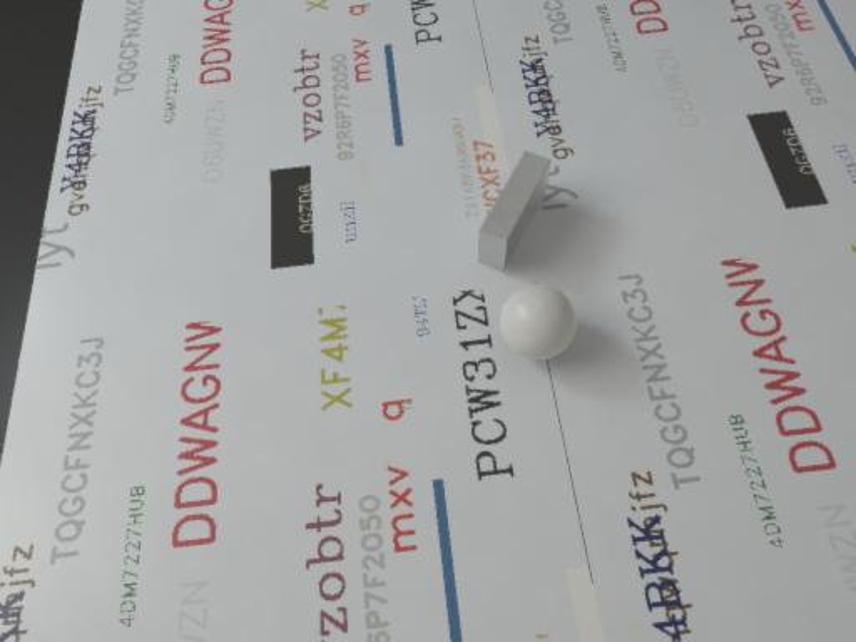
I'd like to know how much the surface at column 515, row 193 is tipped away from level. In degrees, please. 0 deg
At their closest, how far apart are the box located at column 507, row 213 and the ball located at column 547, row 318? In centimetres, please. 2.4 cm
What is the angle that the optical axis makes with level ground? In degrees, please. 64 deg
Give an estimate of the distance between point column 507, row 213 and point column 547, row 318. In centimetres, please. 6.8 cm
